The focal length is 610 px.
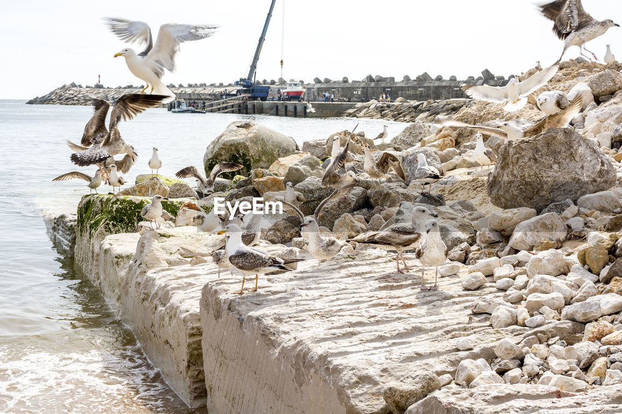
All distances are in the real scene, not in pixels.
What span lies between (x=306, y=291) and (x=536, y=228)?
2296 millimetres

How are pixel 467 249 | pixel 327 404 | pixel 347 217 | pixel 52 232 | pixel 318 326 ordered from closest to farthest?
1. pixel 327 404
2. pixel 318 326
3. pixel 467 249
4. pixel 347 217
5. pixel 52 232

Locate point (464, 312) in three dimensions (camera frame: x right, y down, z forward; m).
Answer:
(1.09, 0.75, 4.33)

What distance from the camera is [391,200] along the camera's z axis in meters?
8.63

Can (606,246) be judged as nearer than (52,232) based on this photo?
Yes

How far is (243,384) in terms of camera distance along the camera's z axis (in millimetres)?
4328

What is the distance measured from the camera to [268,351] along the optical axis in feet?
13.1

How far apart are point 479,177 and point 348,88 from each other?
55775 mm

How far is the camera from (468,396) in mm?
2923

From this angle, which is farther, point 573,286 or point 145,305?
point 145,305

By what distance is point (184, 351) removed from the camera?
521cm

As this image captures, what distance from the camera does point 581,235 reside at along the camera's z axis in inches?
218

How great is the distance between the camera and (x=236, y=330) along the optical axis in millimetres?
4408

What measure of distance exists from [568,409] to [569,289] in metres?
1.77

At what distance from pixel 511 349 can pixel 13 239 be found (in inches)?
428

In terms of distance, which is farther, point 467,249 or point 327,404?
point 467,249

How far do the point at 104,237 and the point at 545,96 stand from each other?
626 cm

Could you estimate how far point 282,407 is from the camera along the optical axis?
12.6 ft

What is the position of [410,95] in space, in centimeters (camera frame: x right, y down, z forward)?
(923, -1033, 5637)

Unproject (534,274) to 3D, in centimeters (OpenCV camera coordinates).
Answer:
(173, 52, 475)

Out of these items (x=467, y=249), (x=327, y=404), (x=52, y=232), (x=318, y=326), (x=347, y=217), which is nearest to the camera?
(x=327, y=404)

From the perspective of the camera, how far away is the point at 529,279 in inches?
186

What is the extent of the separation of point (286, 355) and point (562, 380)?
5.19ft
